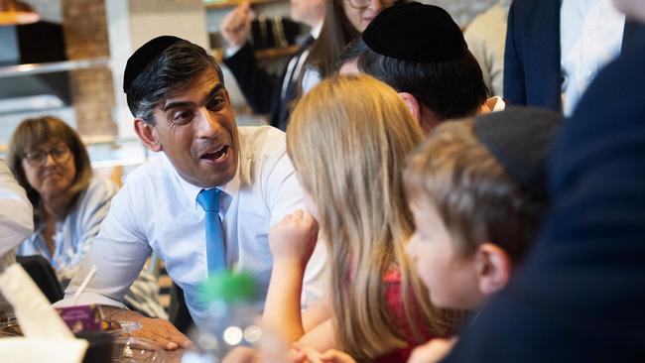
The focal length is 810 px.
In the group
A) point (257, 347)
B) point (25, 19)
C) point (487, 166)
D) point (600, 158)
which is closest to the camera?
point (600, 158)

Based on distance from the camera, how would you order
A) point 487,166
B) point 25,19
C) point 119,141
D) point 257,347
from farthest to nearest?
point 25,19, point 119,141, point 257,347, point 487,166

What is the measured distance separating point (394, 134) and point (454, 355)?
0.56m

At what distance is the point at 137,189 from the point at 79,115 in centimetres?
582

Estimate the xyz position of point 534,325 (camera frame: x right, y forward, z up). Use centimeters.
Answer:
(16, 61, -11)

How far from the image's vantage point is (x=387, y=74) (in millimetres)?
1706

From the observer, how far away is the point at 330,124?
125 centimetres

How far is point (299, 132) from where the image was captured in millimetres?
1292

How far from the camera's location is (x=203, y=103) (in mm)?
1947

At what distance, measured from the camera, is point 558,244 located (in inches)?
24.5

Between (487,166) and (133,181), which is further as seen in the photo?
(133,181)

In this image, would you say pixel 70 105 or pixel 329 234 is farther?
pixel 70 105

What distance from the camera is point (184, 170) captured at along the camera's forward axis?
2037 mm

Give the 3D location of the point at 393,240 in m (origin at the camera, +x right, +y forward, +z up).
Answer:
(0.11, 1.25, -0.09)

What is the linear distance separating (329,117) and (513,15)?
4.78 feet

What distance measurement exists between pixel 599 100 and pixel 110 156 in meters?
2.96

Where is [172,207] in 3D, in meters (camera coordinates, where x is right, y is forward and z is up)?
(-0.39, 2.11, -0.07)

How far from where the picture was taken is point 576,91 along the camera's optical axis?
7.76 feet

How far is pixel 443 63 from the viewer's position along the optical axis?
66.8 inches

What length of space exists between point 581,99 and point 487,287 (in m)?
0.25

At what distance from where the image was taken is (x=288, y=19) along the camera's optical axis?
21.7ft

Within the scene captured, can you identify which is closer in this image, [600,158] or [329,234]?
[600,158]

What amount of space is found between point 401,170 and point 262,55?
5.46m
